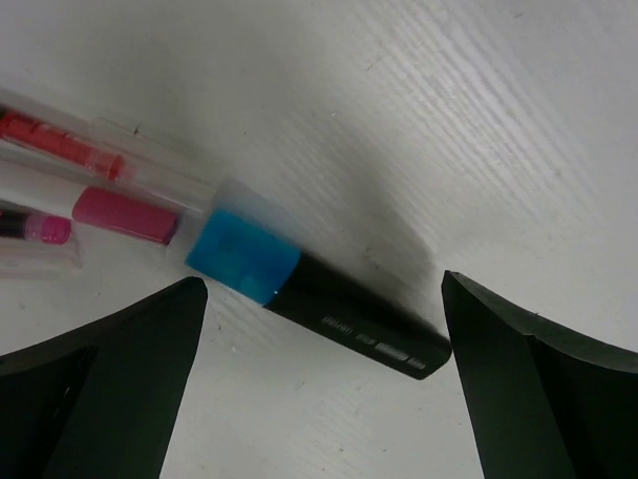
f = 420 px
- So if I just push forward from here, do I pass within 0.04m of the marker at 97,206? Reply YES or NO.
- NO
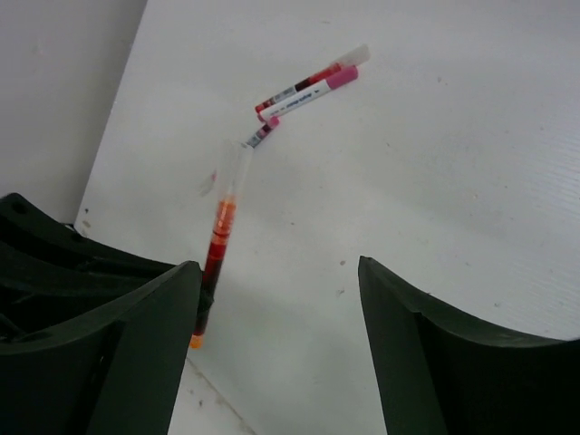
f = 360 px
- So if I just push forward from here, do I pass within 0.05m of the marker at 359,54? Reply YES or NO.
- NO
